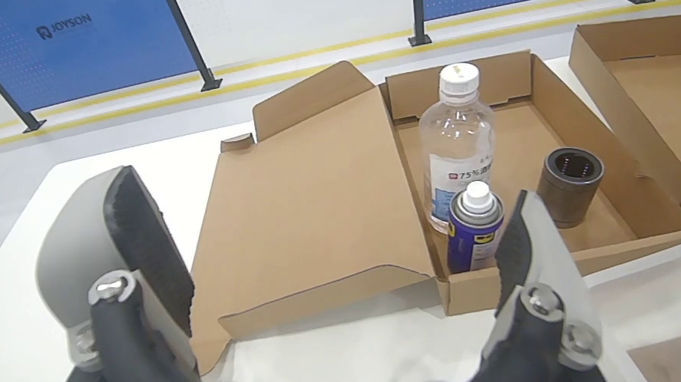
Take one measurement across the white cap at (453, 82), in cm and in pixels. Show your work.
True size ≈ 3.0 cm
Opposite edges: (439, 82), (478, 82)
Size in pixels = 478 - 439 = 39 px
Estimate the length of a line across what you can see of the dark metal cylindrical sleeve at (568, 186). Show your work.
True size ≈ 5.0 cm
Opposite edges: (541, 175), (593, 197)
Size in pixels = sqrt((593 - 541)^2 + (197 - 175)^2) = 56 px
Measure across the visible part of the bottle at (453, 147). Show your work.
True size ≈ 5.9 cm
Opposite edges: (423, 150), (492, 145)
Size in pixels = sqrt((492 - 423)^2 + (150 - 145)^2) = 69 px
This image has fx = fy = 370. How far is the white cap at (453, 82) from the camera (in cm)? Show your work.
Distance = focal length * true size / size in pixels = 370 * 3.0 / 39 = 28.5 cm
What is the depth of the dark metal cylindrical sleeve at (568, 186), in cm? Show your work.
Distance = focal length * true size / size in pixels = 370 * 5.0 / 56 = 33.0 cm
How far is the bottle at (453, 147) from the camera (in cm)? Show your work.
Distance = focal length * true size / size in pixels = 370 * 5.9 / 69 = 31.6 cm
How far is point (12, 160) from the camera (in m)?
2.29
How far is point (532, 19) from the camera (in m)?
2.28
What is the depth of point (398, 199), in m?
0.37
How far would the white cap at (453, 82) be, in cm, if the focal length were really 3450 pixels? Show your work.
Distance = focal length * true size / size in pixels = 3450 * 3.0 / 39 = 265.4 cm
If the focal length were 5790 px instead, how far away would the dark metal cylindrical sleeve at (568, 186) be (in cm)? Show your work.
Distance = focal length * true size / size in pixels = 5790 * 5.0 / 56 = 517.0 cm
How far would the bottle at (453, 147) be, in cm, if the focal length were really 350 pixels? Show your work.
Distance = focal length * true size / size in pixels = 350 * 5.9 / 69 = 29.9 cm
